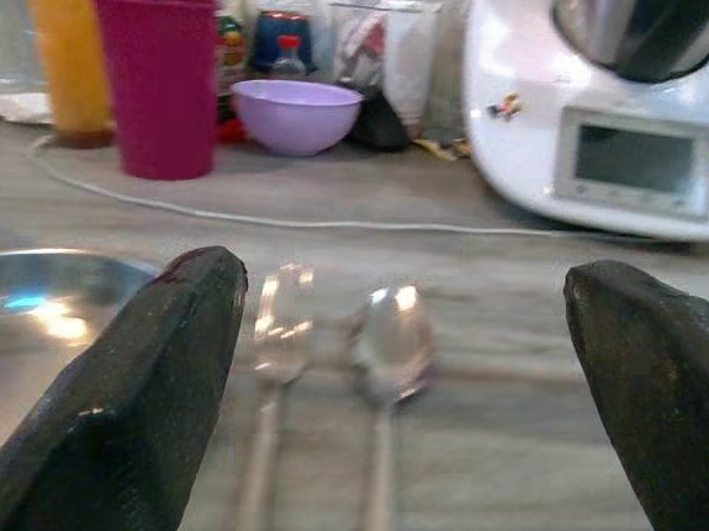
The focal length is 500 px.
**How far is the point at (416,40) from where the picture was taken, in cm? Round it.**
60 cm

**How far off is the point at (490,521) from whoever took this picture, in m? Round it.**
0.18 m

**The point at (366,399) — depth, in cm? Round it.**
23 cm

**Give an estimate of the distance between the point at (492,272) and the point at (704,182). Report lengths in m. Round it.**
0.21 m

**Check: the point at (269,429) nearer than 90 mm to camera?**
Nope

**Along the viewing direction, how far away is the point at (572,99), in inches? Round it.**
17 in

